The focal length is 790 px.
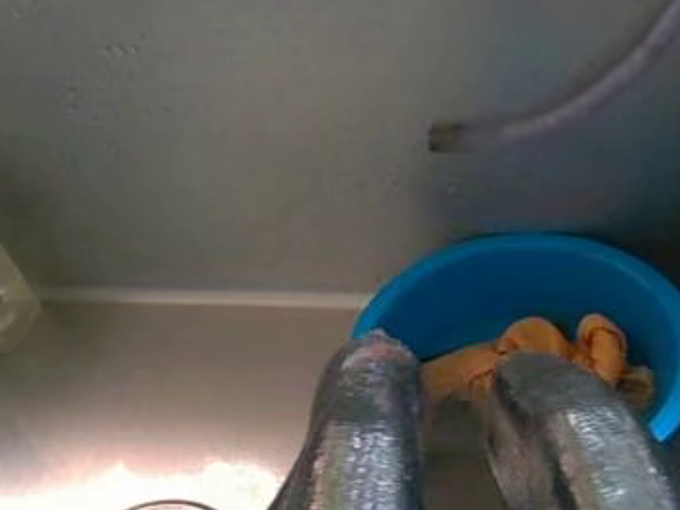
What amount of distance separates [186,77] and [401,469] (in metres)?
0.375

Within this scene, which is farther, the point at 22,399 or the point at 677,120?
the point at 22,399

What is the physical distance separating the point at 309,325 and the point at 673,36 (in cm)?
25.6

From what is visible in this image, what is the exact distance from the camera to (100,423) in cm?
45.5

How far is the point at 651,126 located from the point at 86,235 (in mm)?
344

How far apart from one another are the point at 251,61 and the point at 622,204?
0.198m

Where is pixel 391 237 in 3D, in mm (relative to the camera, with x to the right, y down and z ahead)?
(30, -9, 446)

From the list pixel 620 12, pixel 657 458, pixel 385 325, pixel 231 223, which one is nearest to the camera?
pixel 657 458

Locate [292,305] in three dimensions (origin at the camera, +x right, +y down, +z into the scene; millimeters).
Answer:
(-29, 33, 493)

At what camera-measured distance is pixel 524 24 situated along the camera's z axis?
347mm

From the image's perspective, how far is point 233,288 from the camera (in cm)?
50.6

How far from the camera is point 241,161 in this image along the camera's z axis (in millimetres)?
439

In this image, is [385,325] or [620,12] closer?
[620,12]

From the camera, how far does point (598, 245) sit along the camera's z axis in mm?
394

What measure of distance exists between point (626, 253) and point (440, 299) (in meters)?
0.100

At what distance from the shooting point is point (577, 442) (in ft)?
0.226

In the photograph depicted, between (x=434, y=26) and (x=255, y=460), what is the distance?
23.5cm

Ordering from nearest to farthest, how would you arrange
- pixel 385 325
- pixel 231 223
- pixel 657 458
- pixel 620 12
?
1. pixel 657 458
2. pixel 620 12
3. pixel 385 325
4. pixel 231 223

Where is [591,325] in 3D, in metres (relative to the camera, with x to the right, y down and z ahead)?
(0.125, 0.035, 0.382)

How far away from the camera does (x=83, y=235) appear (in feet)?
1.678

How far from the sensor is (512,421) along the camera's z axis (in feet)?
0.266

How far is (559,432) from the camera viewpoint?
0.071 meters

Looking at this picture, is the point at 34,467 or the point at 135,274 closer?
the point at 34,467
